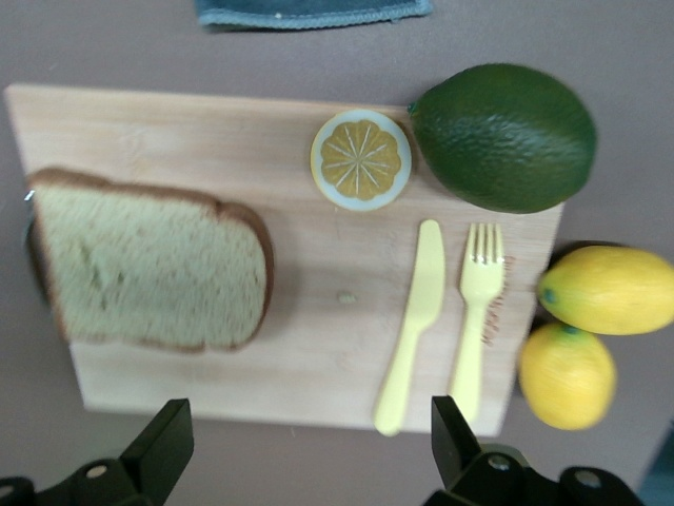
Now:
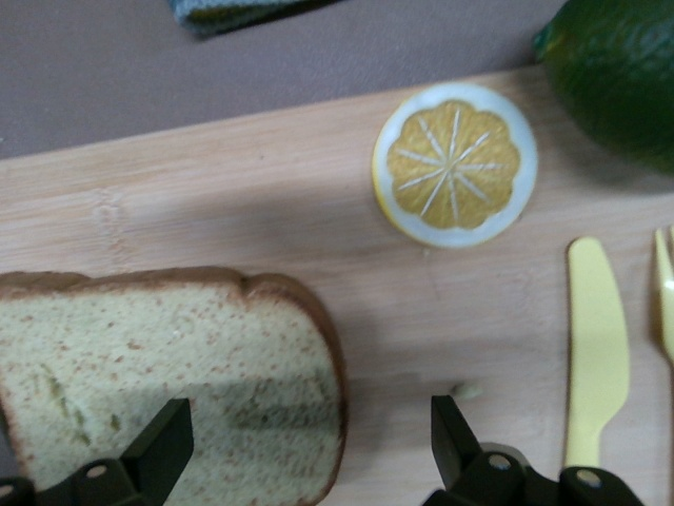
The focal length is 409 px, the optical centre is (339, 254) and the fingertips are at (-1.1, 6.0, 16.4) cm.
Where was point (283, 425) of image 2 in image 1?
[229, 297]
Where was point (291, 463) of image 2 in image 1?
[230, 320]
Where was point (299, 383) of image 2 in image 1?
[242, 274]
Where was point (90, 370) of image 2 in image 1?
[108, 242]
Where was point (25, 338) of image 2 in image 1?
[67, 214]
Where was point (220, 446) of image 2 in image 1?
[187, 303]
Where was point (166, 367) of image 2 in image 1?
[160, 250]
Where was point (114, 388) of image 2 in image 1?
[123, 256]
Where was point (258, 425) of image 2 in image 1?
[213, 295]
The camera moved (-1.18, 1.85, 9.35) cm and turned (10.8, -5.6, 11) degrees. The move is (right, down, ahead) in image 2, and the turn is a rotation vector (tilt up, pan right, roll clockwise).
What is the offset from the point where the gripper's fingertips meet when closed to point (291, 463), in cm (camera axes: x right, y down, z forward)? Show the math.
In image 1: (230, 320)
Lens distortion: small
Without the rotation = (230, 320) rotated by (-10.8, 5.6, -11) degrees = (290, 417)
Disparity in y = 417 - 463 = -46 px
Pixels from centre = 417 - 254 = 163 px
Depth = (focal length · move down - pixels from centre · move ahead) / disparity = (409 · 1.85 - 163 · 9.35) / (-46) = (756.65 - 1524.05) / (-46) = -767.4 / (-46) = 16.7 cm
Right of the camera = (x - centre x) · depth / focal length = (291 - 339) · 16.7 / 409 = -2.0 cm
Down from the camera = (y - centre y) · depth / focal length = (463 - 254) · 16.7 / 409 = 8.5 cm
Offset = (right, down, depth) - fingertips = (-2.0, 8.5, 16.7) - (-1.1, 6.0, 16.4) = (-0.9, 2.5, 0.3) cm
Between the fingers? no
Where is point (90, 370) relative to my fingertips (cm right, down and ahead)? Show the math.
In image 1: (108, 242)
Lens distortion: small
Without the rotation = (108, 242) rotated by (-10.8, 5.6, -11) degrees = (163, 358)
Disparity in x = 163 - 90 = 73 px
Pixels from centre = 163 - 339 = -176 px
Depth = (focal length · move right - pixels from centre · move ahead) / disparity = (409 · (-1.18) - (-176) · 9.35) / 73 = (-482.62 - (-1645.6)) / 73 = 1162.98 / 73 = 15.9 cm
Right of the camera ≈ -9.8 cm
Down from the camera ≈ 4.6 cm
Offset = (right, down, depth) - fingertips = (-9.8, 4.6, 15.9) - (-1.1, 6.0, 16.4) = (-8.7, -1.4, -0.5) cm
Between the fingers? no
